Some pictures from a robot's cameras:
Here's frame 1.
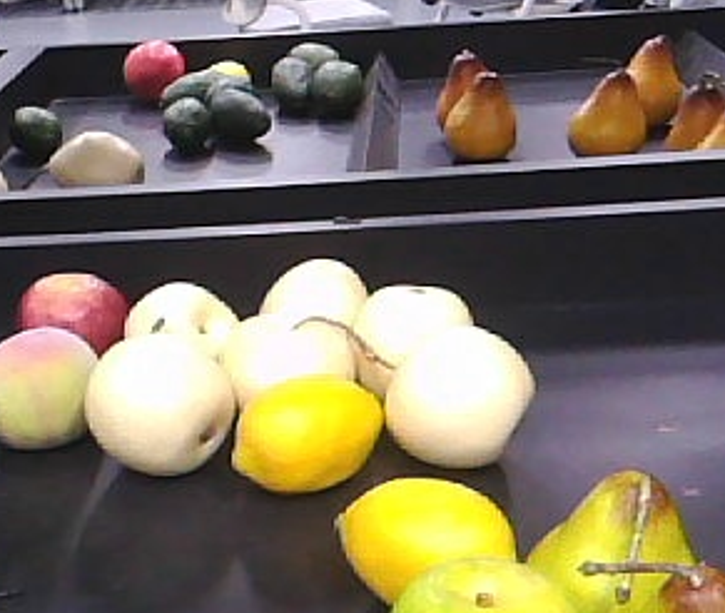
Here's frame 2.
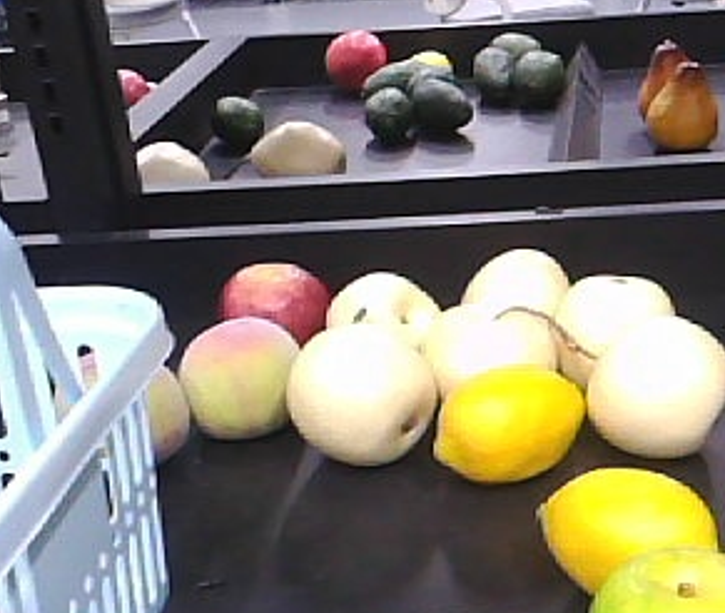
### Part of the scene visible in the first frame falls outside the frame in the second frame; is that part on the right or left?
right

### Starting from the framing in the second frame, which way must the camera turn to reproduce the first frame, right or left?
right

